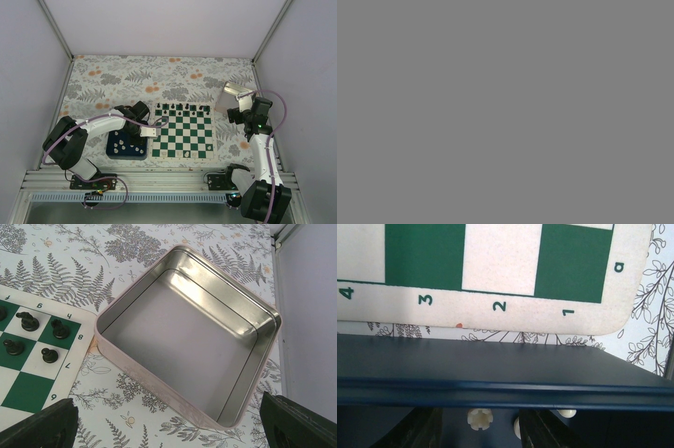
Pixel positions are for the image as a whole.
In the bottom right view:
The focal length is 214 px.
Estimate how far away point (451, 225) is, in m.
0.100
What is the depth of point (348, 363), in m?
0.069
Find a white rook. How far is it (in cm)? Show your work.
Pixel: (479, 418)
Opposite edges: (467, 419), (492, 419)
Span in the image = 492 - 467 = 25 px
Physical span ≈ 1.1 cm
Distance = focal length × physical span / span in the image = 214 × 1.1 / 25 = 9.4 cm
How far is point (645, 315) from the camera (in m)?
0.120
